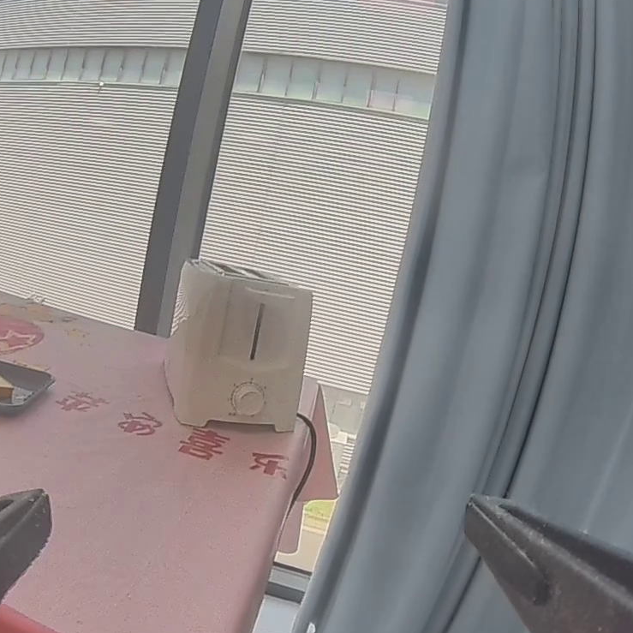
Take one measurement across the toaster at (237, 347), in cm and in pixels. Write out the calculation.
True size ≈ 16.1 cm
Edges: (226, 421), (249, 268)
Size in the image = sqrt((249 - 226)^2 + (421 - 268)^2) = 155 px
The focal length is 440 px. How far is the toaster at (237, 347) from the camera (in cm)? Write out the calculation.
Distance from the camera = focal length * true size / size in the image = 440 * 16.1 / 155 = 45.7 cm
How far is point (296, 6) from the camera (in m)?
1.026
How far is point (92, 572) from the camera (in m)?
0.213
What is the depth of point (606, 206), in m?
0.703
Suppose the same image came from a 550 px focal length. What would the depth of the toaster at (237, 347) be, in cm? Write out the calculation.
Distance from the camera = focal length * true size / size in the image = 550 * 16.1 / 155 = 57.1 cm
